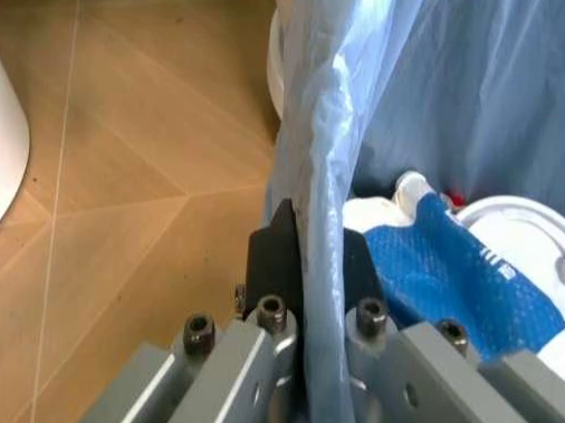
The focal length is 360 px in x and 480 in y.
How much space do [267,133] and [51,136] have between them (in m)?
0.36

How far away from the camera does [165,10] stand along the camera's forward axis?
0.75m

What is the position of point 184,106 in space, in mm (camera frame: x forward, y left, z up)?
(642, 174, 140)

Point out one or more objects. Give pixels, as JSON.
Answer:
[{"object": "blue-and-white packet", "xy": [463, 287]}, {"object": "blue liner", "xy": [324, 287]}, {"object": "white disc", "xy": [542, 270]}]

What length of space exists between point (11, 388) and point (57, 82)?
40.8 cm

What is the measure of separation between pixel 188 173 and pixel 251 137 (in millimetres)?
120

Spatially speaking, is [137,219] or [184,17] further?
[184,17]

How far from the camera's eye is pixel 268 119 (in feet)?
2.12

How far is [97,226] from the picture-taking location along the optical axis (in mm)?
523

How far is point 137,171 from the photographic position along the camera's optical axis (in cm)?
57.2

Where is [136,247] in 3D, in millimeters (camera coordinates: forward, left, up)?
(516, 211, -39)

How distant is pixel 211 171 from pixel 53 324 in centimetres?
27.5

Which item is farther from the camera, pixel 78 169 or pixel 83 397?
pixel 78 169

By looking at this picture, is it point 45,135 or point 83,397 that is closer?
point 83,397

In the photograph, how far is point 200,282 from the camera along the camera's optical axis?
0.50 metres

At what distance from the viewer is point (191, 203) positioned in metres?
0.56

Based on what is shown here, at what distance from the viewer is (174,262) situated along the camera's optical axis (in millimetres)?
511

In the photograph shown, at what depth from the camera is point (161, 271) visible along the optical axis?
0.50 m
